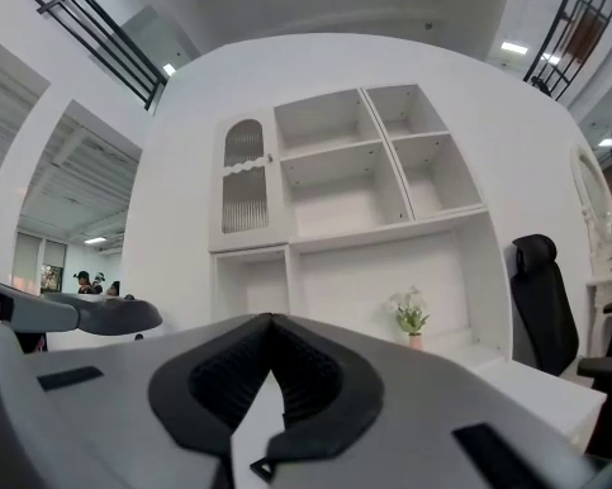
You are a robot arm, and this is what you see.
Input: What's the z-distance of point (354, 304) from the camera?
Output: About 0.791 m.
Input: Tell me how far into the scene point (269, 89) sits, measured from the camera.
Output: Depth: 1.075 m.
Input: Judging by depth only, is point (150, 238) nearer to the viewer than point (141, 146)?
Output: Yes
